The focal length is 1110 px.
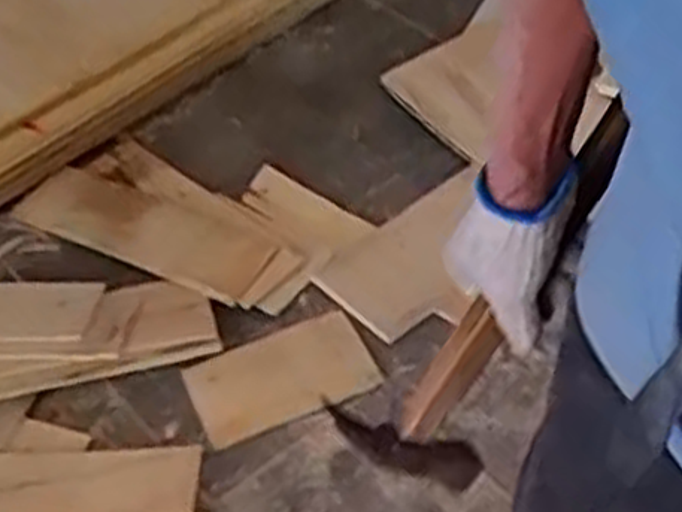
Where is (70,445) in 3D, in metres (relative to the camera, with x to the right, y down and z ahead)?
(-0.366, 0.257, 1.501)

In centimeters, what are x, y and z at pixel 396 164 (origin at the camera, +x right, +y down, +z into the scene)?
(9.1, -15.1, 184.1)

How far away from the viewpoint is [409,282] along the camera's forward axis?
169.5 centimetres

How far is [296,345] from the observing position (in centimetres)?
161.1

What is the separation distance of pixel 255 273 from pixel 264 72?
0.466 metres

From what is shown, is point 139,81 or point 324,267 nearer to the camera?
point 324,267

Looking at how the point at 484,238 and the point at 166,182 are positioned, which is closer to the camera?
the point at 484,238

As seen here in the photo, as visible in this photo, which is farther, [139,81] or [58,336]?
[139,81]

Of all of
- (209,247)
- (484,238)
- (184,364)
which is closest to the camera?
(484,238)

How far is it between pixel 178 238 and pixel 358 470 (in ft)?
1.597

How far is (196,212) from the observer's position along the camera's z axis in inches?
69.40

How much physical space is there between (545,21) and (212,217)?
3.959 ft

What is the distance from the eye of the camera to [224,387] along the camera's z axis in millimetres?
1558

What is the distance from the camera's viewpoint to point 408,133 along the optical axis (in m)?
1.885

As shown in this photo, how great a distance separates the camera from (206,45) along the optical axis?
194.3 centimetres

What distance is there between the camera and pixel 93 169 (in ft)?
6.151

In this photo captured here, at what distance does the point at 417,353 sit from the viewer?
1.629m

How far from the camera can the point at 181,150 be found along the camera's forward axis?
1.827 m

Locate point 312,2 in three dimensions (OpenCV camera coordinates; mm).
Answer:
(-52, -463, 2022)

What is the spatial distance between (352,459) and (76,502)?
1.193 ft

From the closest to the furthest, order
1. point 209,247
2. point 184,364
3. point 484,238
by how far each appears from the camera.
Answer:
1. point 484,238
2. point 184,364
3. point 209,247

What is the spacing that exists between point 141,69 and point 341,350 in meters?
0.623

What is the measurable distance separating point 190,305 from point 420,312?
0.340 meters
